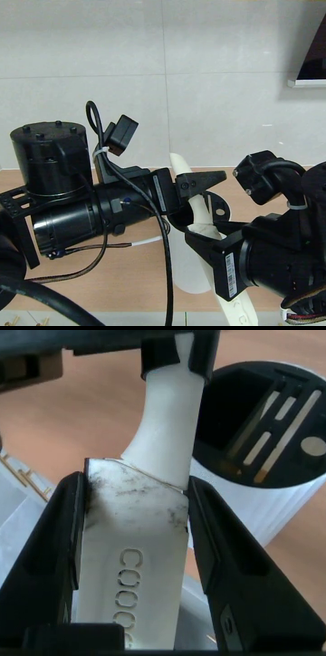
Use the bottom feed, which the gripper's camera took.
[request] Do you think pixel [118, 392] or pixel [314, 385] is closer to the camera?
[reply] Pixel [314, 385].
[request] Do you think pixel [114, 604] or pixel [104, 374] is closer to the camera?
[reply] Pixel [114, 604].
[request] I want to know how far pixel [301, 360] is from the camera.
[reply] 61.3 cm.
